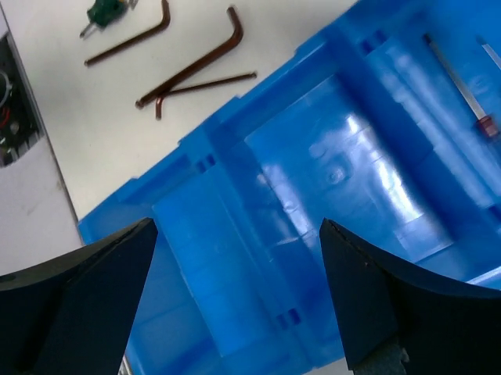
**To bring the blue bin seen at [357, 136] to the middle of the view, should the image content be dragged right or left?**
left

**Once the photo is flipped top to bottom, which side of the frame holds the green-handled screwdriver seen at [105, 11], right or left?**
left

